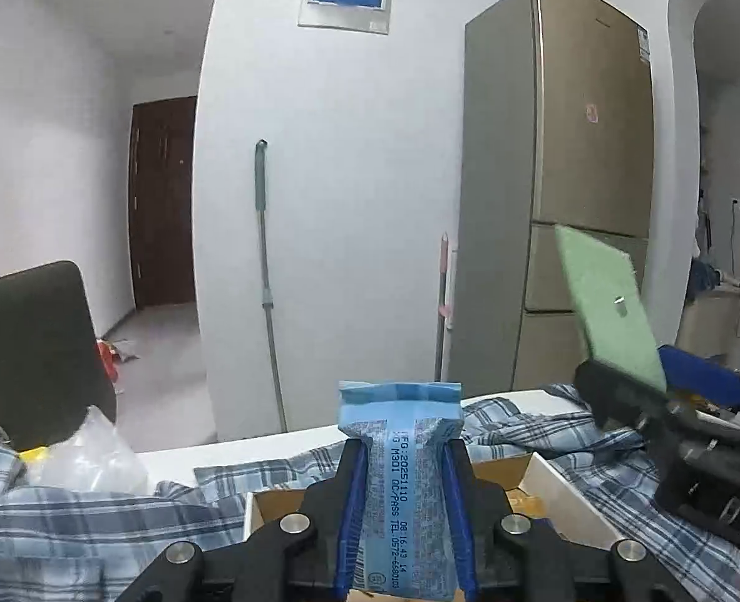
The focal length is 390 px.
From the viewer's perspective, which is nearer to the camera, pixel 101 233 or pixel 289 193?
pixel 289 193

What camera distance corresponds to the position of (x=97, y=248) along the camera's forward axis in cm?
263.7

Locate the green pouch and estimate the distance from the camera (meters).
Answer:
(608,304), 0.154 meters

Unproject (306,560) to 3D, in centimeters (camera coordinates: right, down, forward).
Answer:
(-1.5, 5.4, 6.7)

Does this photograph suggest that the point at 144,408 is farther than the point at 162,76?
No

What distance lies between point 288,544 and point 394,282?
1.34m

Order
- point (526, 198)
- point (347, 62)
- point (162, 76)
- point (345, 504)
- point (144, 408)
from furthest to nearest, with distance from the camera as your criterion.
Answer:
point (162, 76)
point (144, 408)
point (347, 62)
point (526, 198)
point (345, 504)

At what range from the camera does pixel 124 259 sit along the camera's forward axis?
3.25 metres

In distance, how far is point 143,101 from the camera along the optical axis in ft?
10.02

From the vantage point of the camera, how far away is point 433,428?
110 millimetres

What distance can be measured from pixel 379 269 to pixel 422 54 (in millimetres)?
842

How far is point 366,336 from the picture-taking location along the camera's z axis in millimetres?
1417

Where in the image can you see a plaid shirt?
[61,530]

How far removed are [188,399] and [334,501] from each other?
7.013 feet

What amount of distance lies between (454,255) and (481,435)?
1.12 metres

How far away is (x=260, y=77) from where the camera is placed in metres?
1.11

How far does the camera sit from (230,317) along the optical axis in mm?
1274

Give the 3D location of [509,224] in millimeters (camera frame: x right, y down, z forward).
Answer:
(405, -234, 1072)

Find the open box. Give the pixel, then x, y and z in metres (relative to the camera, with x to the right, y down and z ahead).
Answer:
[561, 492], at (0.151, 0.148, 0.248)

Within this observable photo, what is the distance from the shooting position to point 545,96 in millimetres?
851

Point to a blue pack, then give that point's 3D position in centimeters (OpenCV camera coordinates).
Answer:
(405, 492), at (1.0, 5.7, 10.5)
